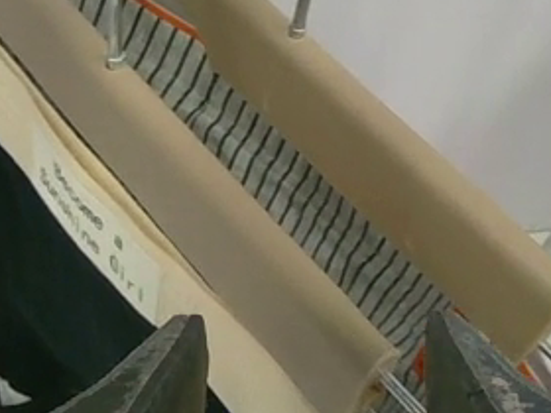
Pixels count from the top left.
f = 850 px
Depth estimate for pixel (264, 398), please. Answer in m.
0.195 m
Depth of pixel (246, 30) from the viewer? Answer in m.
0.220 m
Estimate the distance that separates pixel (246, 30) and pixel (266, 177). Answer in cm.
3.8 cm
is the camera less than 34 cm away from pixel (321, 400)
yes
